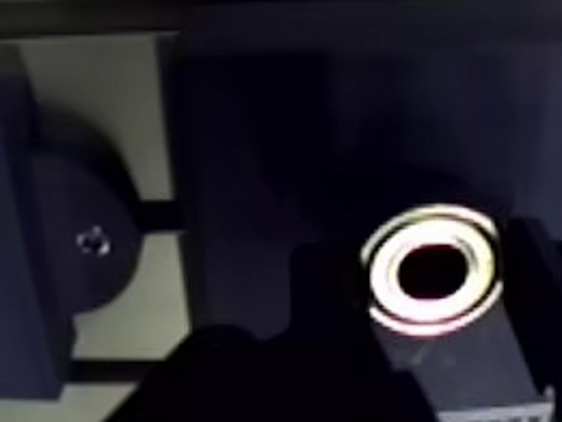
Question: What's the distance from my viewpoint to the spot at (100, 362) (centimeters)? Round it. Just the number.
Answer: 22

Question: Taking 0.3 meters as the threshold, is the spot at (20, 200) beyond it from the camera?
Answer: No

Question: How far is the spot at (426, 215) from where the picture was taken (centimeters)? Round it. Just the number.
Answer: 17

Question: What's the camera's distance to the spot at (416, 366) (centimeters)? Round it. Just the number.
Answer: 21

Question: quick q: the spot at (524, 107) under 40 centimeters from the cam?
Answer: Yes

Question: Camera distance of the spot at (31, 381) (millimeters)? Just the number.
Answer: 190

